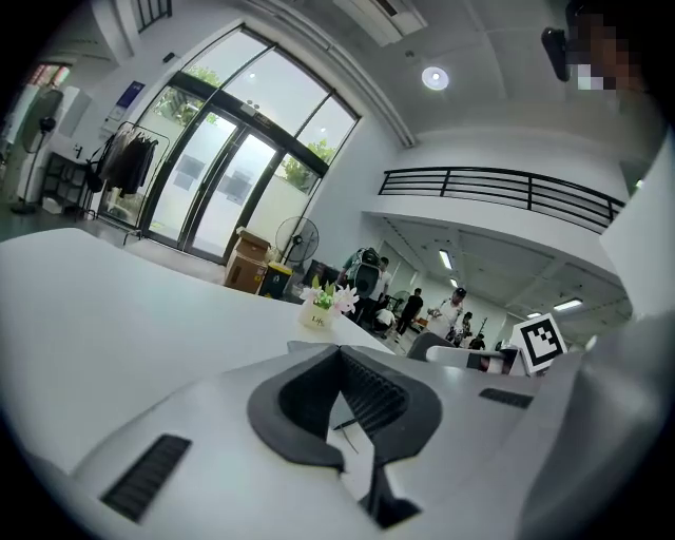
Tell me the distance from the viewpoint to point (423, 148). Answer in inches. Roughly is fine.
about 125 inches
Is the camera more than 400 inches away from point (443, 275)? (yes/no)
no
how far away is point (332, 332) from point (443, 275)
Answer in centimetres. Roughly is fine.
about 651 centimetres
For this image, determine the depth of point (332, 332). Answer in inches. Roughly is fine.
about 22 inches
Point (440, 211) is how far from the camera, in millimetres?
about 2359 millimetres
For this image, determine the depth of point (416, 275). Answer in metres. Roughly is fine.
about 6.09 metres
